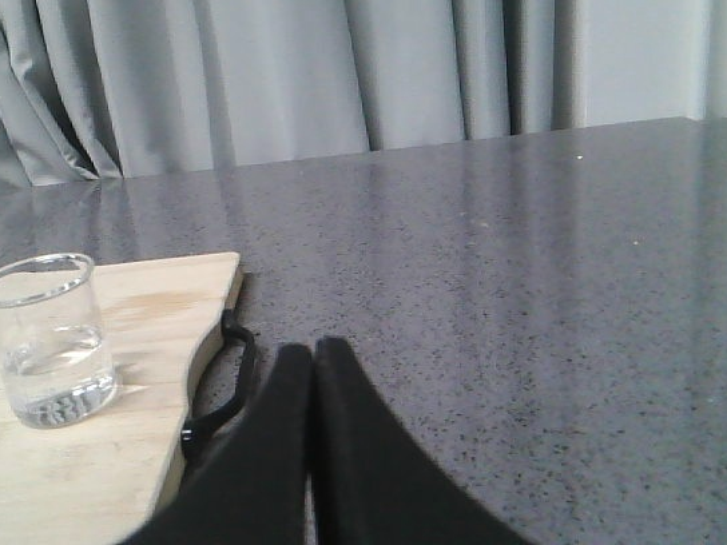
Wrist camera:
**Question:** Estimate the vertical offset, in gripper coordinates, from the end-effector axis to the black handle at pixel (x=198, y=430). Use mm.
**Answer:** Go 109 mm down.

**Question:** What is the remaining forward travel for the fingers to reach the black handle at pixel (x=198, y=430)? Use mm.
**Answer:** Looks like 123 mm.

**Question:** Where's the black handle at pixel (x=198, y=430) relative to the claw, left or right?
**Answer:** Hmm, left.

